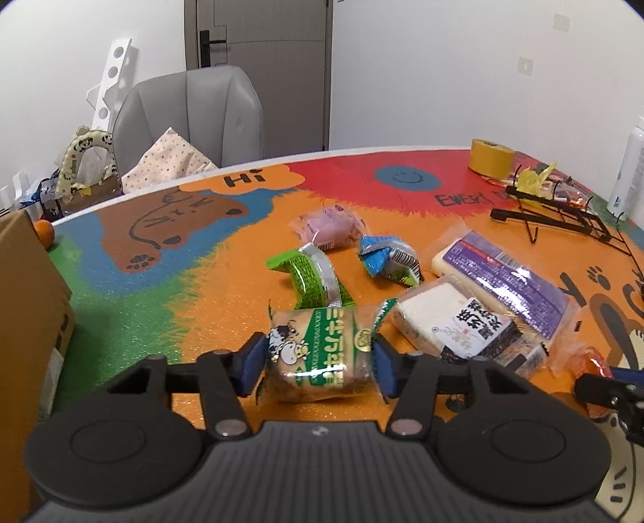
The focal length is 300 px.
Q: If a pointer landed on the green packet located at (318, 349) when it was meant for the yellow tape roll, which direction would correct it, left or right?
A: Right.
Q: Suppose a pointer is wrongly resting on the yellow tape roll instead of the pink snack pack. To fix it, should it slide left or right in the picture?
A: Left.
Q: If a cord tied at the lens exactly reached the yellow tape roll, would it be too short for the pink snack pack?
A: No.
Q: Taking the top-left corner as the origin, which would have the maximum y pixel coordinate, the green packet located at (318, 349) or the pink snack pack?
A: The green packet.
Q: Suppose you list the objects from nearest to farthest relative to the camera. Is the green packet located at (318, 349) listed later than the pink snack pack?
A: No.
